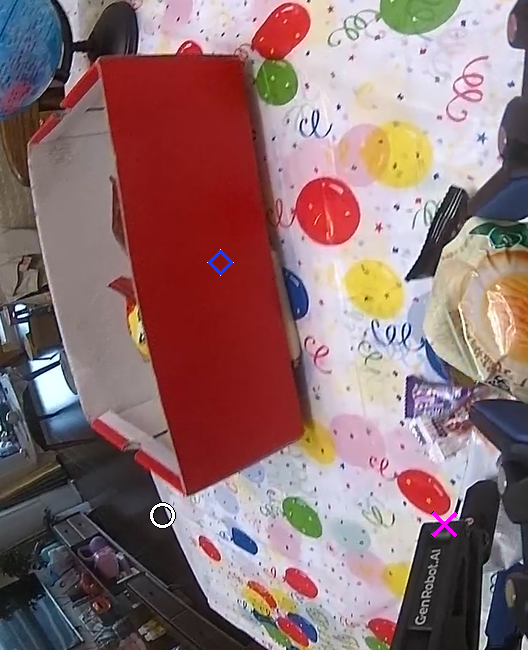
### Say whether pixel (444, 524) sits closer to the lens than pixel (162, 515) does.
Yes

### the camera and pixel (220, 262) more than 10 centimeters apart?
Yes

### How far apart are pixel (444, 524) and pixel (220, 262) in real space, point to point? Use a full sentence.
From pixel (444, 524) to pixel (220, 262) it is 20.5 centimeters.

